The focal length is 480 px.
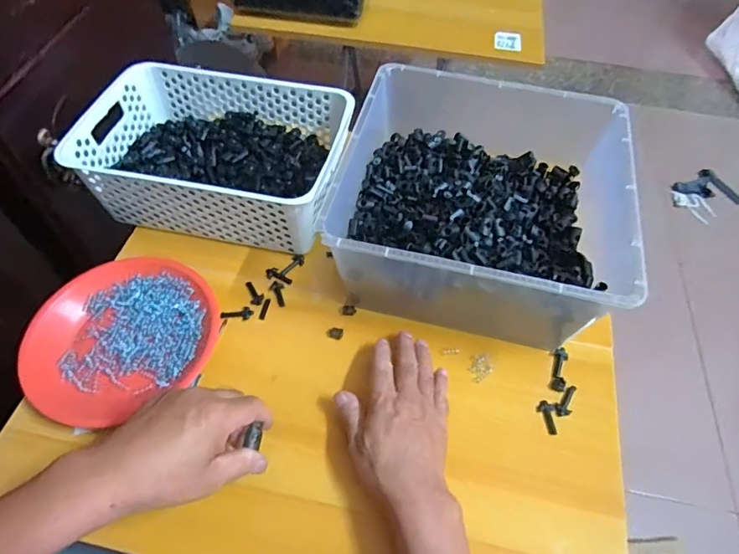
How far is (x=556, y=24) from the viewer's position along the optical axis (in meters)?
2.149

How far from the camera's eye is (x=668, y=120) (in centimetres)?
154.6

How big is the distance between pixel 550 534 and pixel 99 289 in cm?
53.5

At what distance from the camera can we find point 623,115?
55.0cm

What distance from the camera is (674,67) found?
1760mm

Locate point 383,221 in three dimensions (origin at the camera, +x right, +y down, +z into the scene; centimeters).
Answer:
(1.6, -6.3, 54.3)

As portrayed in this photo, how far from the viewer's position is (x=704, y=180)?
4.476 feet

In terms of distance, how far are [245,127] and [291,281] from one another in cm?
22.7

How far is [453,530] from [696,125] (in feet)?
5.505

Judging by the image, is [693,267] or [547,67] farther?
[547,67]

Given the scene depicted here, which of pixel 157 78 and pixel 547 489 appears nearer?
pixel 547 489

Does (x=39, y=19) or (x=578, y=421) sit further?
(x=39, y=19)

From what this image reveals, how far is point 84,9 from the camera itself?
23.42 inches

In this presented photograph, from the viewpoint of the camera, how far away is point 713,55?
5.634ft

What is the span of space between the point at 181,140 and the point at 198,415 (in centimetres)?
43.1

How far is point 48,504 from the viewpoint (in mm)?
312

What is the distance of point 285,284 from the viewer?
577 mm

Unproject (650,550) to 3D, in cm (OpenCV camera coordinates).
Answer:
(39.7, 38.7, 67.9)

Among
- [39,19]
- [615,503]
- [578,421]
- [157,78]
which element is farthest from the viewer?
[157,78]

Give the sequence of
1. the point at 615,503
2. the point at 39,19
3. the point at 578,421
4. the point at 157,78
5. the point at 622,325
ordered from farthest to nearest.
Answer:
1. the point at 622,325
2. the point at 157,78
3. the point at 39,19
4. the point at 578,421
5. the point at 615,503

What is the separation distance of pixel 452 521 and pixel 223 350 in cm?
29.1

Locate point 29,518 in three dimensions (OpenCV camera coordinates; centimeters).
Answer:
(-21.6, 15.4, 30.5)

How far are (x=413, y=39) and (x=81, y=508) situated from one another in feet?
2.920
